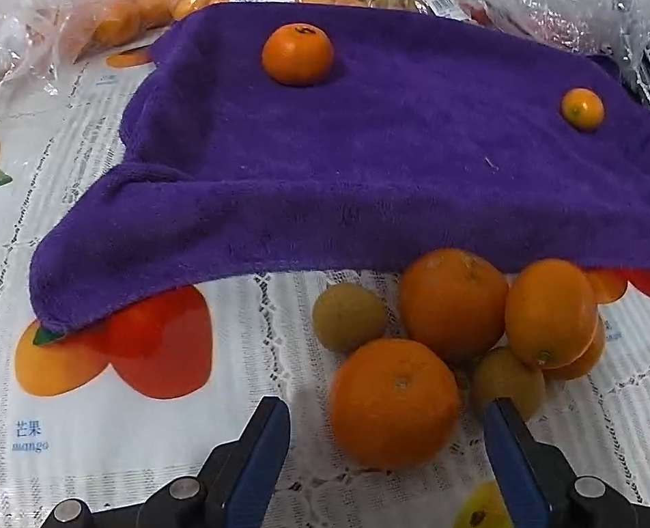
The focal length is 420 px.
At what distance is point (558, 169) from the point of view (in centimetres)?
22.4

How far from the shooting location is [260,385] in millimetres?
137

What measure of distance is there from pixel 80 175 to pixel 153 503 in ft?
0.599

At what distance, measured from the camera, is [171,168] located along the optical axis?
168 mm

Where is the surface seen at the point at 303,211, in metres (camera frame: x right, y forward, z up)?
(-0.008, 0.148, 0.019)

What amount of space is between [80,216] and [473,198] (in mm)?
144

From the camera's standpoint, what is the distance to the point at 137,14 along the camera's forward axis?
0.958ft

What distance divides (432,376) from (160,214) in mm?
103

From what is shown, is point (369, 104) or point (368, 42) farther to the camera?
point (368, 42)

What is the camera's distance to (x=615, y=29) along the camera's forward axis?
290 mm

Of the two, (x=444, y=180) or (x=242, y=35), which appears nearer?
(x=444, y=180)

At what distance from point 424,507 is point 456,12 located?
36.9cm

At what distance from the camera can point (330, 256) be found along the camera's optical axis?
6.41 inches

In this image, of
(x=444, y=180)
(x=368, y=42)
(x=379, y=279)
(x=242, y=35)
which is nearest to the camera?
(x=379, y=279)

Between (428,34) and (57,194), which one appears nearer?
(57,194)

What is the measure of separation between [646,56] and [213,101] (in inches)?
16.06

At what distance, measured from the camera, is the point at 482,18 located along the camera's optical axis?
0.313 meters

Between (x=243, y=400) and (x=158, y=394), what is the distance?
3.0 centimetres

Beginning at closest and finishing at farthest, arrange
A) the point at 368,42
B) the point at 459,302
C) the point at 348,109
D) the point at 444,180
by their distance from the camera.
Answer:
the point at 459,302
the point at 444,180
the point at 348,109
the point at 368,42

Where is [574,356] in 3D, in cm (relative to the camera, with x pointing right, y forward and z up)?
(7.5, 11.0, -2.7)

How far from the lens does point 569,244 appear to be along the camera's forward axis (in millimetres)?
167

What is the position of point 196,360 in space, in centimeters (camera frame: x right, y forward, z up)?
(-4.6, 14.0, -3.3)

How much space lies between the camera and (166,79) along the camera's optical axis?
0.612 ft
